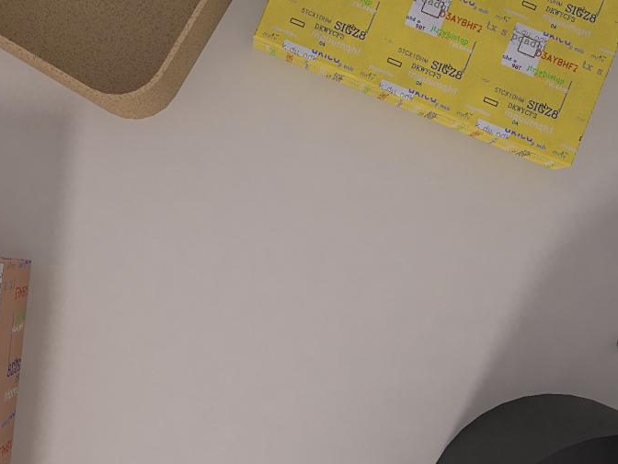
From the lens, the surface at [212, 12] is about 43 centimetres away.
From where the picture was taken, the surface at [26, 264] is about 44 centimetres away.
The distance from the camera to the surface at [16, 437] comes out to 45 centimetres.
